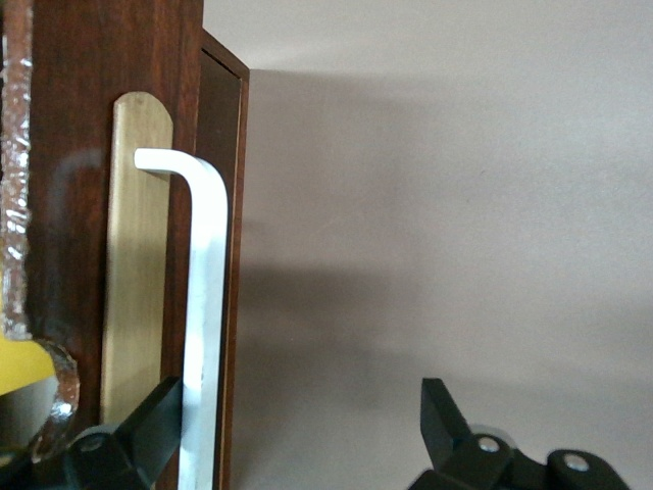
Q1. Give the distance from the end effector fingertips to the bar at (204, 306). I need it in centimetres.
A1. I'd put it at 6.3 centimetres.

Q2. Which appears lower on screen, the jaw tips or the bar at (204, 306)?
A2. In the camera image, the jaw tips appear lower than the bar at (204, 306).

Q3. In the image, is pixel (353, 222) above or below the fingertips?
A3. Pixel (353, 222) appears above the fingertips in the image.

